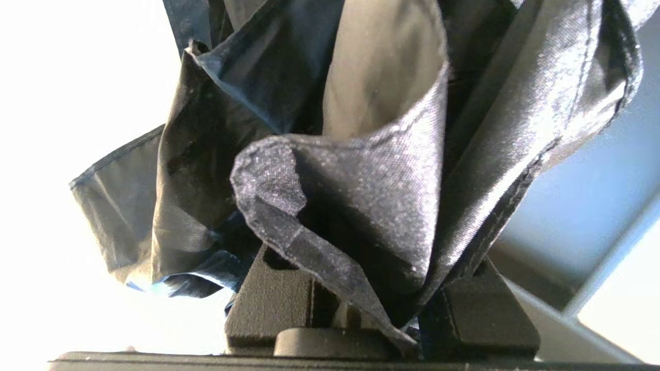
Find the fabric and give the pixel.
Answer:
(371, 181)

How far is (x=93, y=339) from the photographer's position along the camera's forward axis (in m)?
0.68
